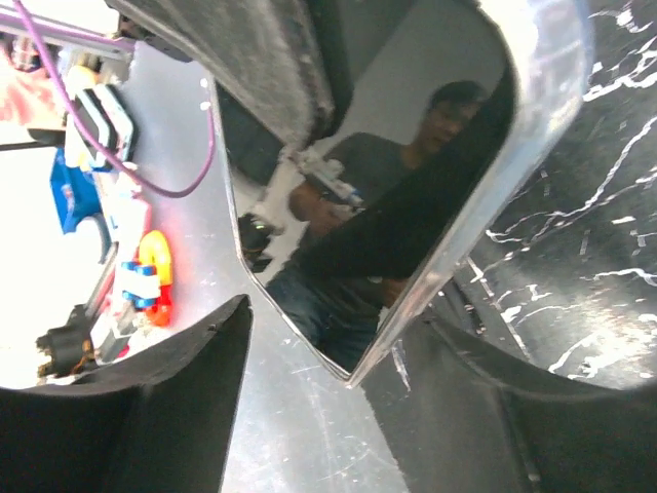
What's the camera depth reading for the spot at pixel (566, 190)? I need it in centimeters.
around 24.1 cm
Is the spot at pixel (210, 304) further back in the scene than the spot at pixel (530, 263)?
yes
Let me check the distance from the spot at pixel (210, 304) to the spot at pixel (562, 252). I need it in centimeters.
around 43.1 cm
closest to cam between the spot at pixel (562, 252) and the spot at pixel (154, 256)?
the spot at pixel (562, 252)
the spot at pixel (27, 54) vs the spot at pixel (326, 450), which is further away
the spot at pixel (27, 54)
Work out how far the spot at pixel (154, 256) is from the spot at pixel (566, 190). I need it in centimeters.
around 58.0 cm
